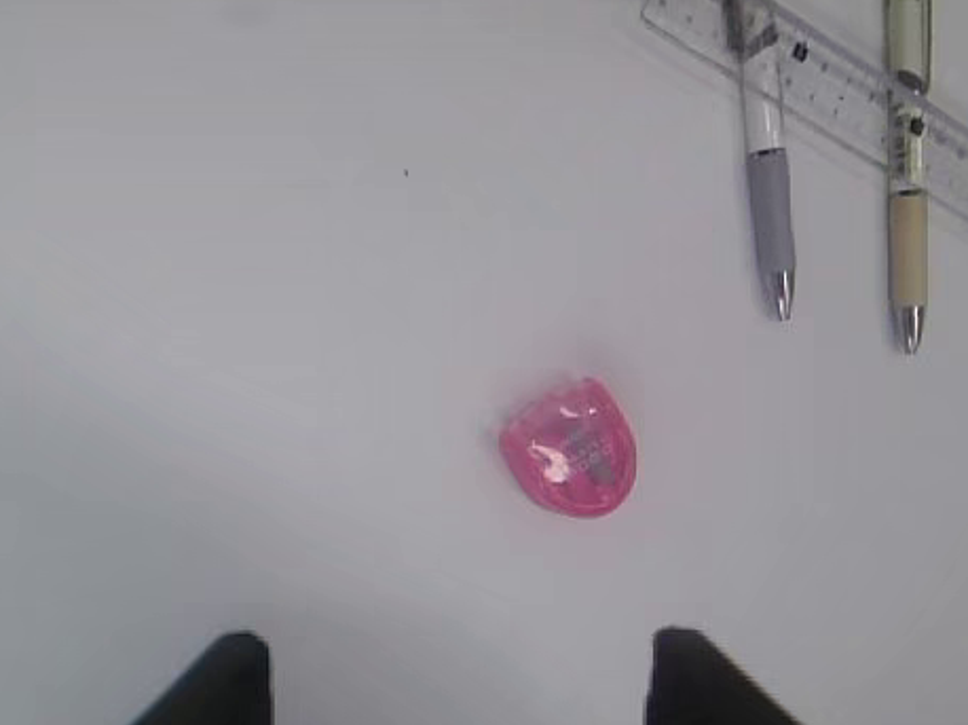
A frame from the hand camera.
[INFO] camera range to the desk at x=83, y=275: 29.3 centimetres.
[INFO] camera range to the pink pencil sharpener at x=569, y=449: 31.9 centimetres.
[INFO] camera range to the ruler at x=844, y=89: 35.4 centimetres.
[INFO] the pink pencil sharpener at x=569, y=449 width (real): 3.8 centimetres.
